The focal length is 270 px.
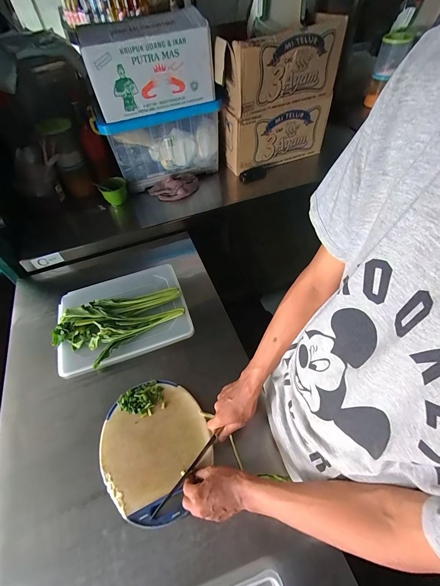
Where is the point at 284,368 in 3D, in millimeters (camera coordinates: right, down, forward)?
(116, 137, 494)

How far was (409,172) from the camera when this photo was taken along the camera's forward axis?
8.80 inches

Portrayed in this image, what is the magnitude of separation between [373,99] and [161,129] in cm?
108.7

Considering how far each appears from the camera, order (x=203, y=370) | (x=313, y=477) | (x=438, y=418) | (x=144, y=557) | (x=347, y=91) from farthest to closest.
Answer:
(x=347, y=91) → (x=203, y=370) → (x=144, y=557) → (x=313, y=477) → (x=438, y=418)

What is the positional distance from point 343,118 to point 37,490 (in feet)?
6.124

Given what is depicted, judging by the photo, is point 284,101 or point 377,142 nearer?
point 377,142

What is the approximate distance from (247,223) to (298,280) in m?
0.761

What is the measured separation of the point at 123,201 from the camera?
1.057 meters

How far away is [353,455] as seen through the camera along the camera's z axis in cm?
32.9

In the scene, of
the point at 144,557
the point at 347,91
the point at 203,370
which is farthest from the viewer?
the point at 347,91

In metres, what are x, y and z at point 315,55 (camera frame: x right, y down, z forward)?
(0.318, -0.792, 0.908)

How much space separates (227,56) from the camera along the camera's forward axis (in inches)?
32.54

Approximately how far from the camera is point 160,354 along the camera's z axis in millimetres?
729

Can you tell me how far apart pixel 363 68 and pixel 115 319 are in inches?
63.10

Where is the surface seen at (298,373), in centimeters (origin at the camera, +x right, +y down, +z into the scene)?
(11.8, 12.1, 41.1)

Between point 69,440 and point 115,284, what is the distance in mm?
429

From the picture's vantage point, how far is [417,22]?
3.978ft

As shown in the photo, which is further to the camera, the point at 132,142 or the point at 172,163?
the point at 172,163

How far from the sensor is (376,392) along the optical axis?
0.271 metres

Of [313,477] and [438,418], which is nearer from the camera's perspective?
[438,418]

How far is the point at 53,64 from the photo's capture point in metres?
0.895

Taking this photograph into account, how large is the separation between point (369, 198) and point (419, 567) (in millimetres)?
350

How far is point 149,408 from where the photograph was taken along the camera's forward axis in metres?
0.614
